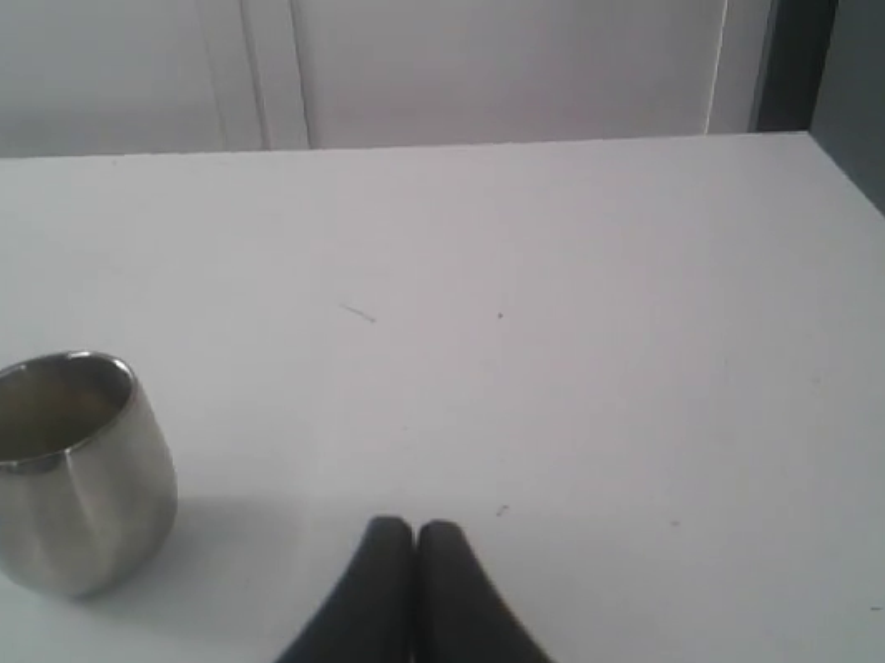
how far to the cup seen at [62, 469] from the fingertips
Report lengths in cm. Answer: I'd put it at 20.7 cm.
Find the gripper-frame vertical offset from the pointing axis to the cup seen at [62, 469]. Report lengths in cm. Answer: The gripper should go 6.3 cm down.
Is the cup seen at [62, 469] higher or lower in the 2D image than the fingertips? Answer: The cup seen at [62, 469] is higher in the 2D image.
